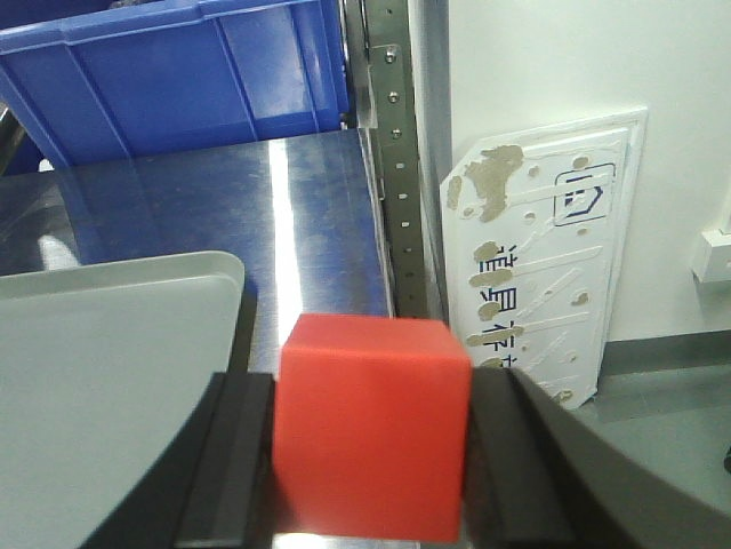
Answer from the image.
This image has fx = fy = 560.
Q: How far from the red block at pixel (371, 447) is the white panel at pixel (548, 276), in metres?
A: ~0.954 metres
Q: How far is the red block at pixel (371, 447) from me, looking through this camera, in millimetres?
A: Roughly 94 millimetres.
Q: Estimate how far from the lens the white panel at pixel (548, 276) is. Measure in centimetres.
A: About 99.3 centimetres.
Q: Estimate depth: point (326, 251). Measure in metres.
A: 0.431 metres from the camera.
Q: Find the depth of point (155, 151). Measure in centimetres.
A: I'd say 61.1 centimetres.
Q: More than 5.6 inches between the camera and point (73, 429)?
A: yes
